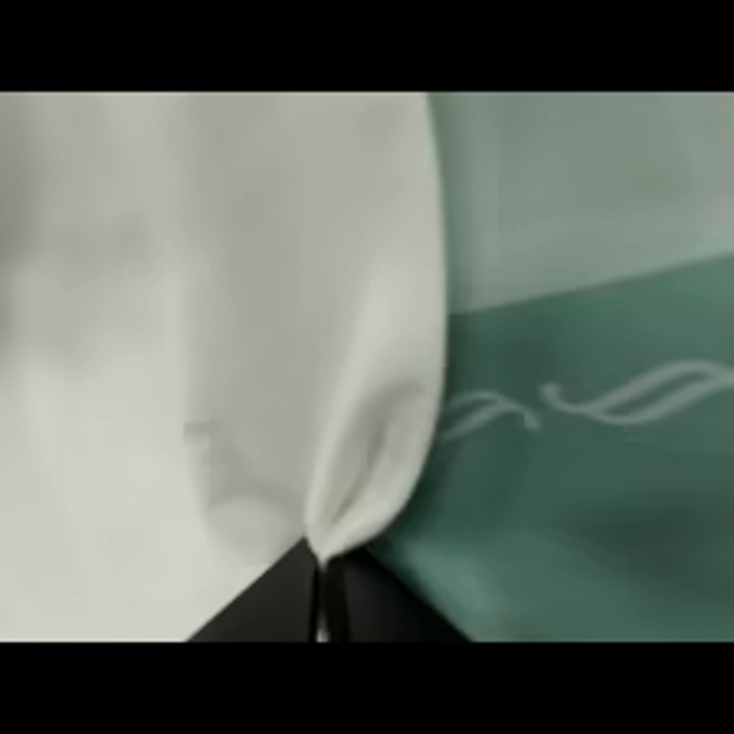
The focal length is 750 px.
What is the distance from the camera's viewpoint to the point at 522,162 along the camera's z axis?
116mm

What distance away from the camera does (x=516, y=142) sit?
4.50 inches

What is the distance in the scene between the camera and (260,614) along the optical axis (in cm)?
14.0

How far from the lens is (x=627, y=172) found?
110mm

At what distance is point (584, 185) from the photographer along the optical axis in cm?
11.4

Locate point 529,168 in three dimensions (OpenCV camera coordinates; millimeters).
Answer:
(32, -37, 116)

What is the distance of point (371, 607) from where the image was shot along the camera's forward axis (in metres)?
0.143

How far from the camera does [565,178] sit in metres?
0.114

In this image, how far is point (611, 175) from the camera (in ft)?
0.364

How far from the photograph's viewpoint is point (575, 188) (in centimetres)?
11.5
